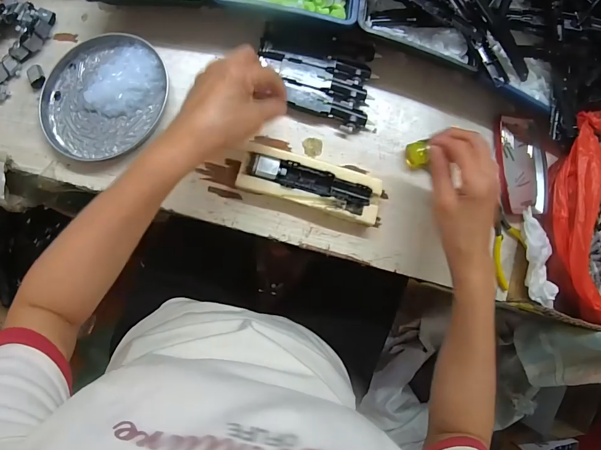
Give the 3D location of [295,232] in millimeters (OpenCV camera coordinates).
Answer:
(-5, 7, 376)

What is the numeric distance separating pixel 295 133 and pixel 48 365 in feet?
1.011

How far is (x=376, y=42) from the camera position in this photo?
1.290 feet

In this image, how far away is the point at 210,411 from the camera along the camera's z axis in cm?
21.9

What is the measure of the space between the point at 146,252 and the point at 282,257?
21.3 cm

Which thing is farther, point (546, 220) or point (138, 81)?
point (546, 220)

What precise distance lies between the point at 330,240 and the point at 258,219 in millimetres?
75

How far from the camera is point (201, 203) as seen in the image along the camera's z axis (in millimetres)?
364

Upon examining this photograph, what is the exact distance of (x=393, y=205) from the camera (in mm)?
395

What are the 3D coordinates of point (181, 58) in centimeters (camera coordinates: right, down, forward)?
(-12.1, -17.9, 36.4)

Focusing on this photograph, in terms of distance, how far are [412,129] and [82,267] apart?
354 millimetres

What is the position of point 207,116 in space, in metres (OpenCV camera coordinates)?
(-0.063, -0.076, 0.251)

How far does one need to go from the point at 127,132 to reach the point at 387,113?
0.911 ft

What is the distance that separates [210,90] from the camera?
0.851 ft

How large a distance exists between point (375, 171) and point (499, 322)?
560mm

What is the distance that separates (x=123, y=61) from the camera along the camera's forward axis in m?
0.345

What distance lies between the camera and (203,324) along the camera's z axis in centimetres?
38.6

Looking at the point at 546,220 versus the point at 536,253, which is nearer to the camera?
the point at 536,253

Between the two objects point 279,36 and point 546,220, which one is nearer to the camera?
point 279,36

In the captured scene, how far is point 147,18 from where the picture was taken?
14.59 inches

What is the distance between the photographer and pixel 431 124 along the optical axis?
0.405m
